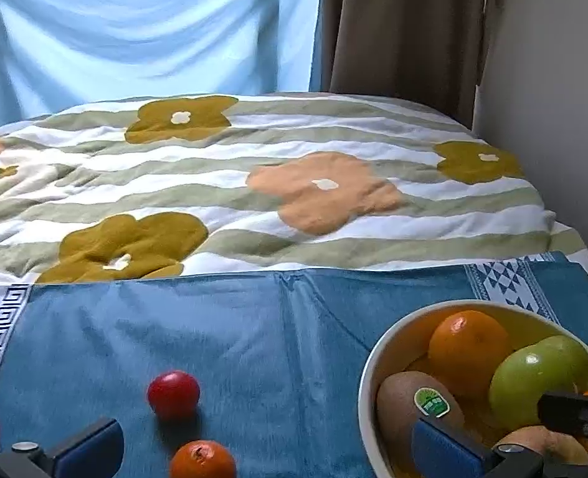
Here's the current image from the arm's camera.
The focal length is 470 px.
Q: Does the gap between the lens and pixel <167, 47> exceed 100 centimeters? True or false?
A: true
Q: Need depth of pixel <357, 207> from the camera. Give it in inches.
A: 33.3 inches
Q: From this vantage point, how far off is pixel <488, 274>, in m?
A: 0.403 meters
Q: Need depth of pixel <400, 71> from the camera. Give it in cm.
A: 143.3 centimeters
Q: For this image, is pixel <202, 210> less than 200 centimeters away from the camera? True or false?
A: true
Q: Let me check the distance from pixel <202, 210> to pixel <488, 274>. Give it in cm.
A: 53.0 centimeters
